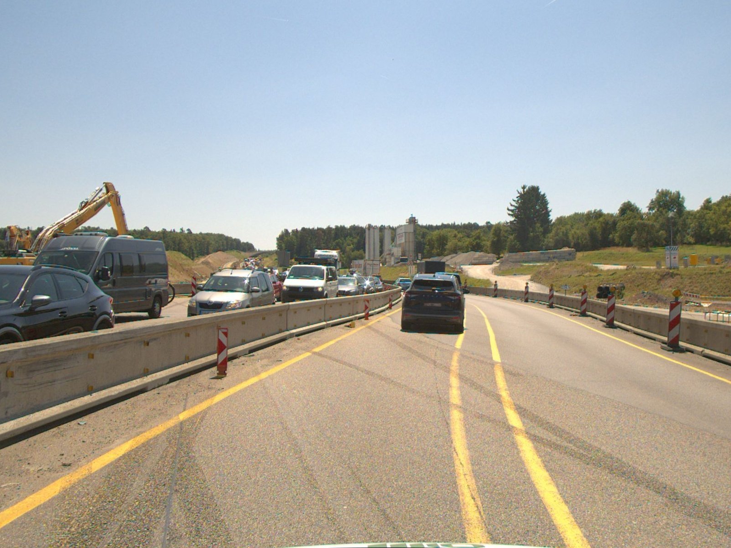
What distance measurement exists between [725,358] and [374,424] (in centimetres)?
1089

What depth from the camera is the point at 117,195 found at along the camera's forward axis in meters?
52.0

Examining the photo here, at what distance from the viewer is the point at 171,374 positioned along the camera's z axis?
1007 cm

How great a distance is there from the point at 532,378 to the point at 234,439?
5.88 meters

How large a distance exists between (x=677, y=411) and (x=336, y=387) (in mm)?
4338

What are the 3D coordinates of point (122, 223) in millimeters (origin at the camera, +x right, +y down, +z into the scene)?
(-17255, -3368, 52850)

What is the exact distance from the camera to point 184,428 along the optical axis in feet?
23.6

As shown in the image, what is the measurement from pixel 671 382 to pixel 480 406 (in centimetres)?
434

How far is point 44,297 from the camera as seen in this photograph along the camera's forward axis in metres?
9.69

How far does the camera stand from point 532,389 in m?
10.1

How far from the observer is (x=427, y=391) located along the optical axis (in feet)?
32.2

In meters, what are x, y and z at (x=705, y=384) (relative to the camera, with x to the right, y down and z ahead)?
(5.33, 1.65, 11.42)

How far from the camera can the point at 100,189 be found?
49948mm

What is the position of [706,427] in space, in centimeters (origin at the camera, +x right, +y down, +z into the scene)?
(361, 156, 773)

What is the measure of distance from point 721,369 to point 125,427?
11.2m

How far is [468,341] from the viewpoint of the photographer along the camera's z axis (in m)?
17.8

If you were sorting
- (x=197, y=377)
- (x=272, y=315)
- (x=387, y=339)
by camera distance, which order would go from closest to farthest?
1. (x=197, y=377)
2. (x=272, y=315)
3. (x=387, y=339)

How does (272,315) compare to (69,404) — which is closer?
(69,404)

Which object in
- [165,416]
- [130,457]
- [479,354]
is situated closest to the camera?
[130,457]

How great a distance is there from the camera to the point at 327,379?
10817mm

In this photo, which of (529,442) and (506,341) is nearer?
(529,442)

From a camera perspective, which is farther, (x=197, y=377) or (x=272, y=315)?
(x=272, y=315)

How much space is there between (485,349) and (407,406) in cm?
749
